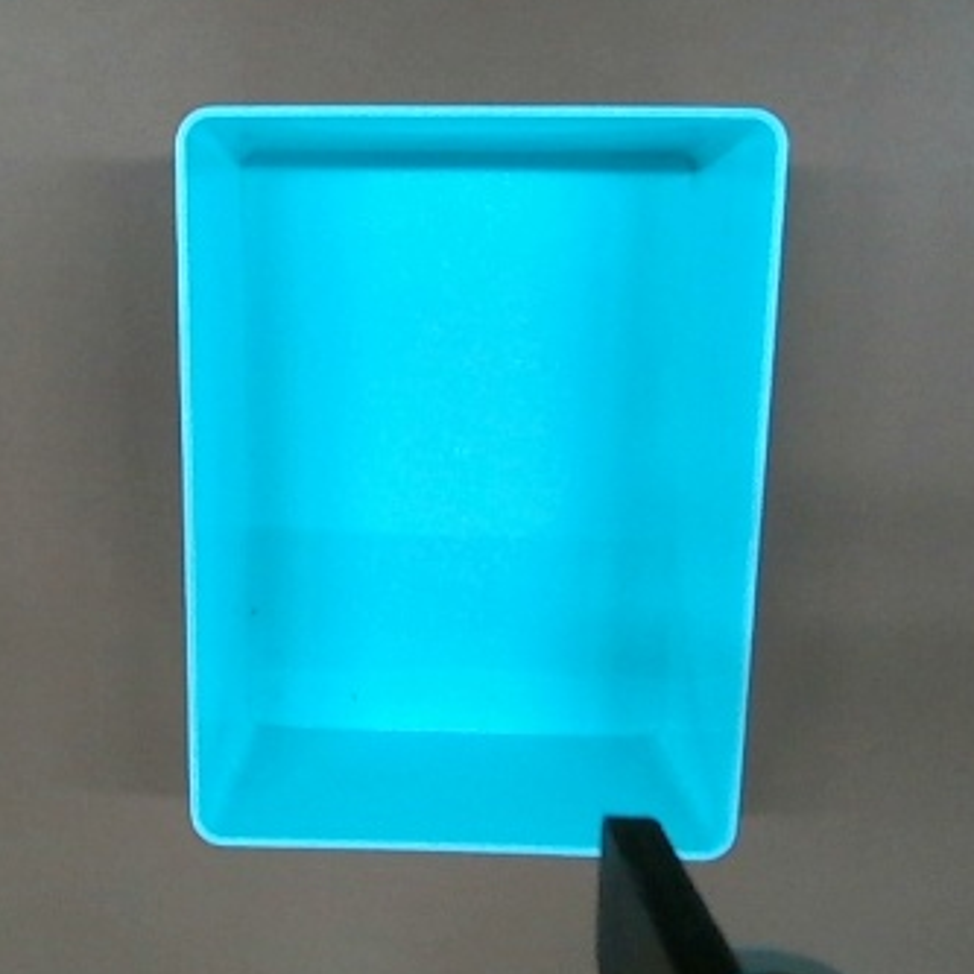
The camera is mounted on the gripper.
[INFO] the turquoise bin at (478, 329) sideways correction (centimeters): 8 right
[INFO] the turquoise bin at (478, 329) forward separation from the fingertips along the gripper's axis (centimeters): 40
